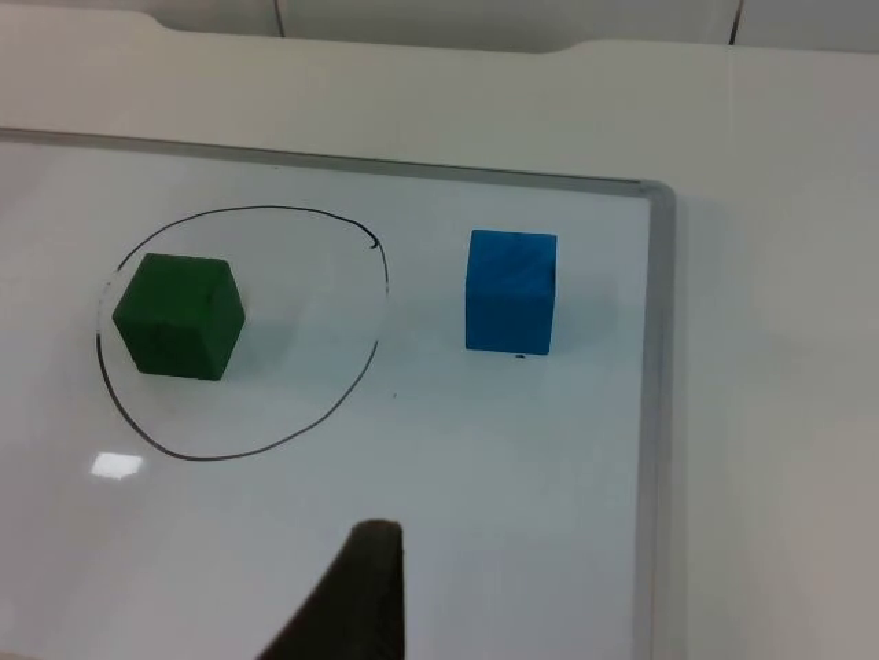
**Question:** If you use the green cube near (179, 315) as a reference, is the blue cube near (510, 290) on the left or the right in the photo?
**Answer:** right

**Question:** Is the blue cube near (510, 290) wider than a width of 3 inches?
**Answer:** No

